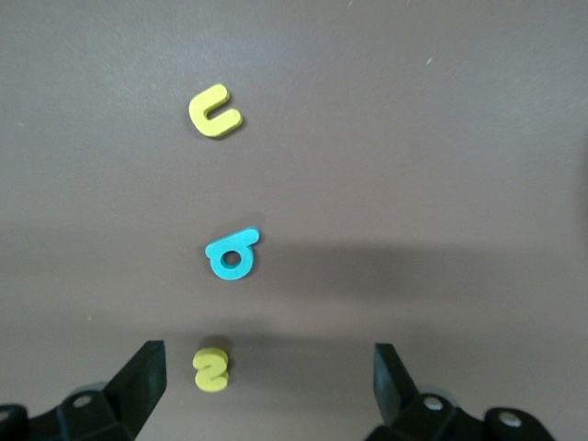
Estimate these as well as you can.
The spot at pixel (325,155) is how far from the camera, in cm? About 20.2cm
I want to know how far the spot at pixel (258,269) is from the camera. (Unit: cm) About 21.1cm
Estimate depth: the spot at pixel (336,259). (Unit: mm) About 212mm
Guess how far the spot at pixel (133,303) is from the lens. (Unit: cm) About 21.2cm
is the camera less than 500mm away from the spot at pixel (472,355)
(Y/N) Y
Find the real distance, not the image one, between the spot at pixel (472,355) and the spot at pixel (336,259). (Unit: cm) About 10.8cm
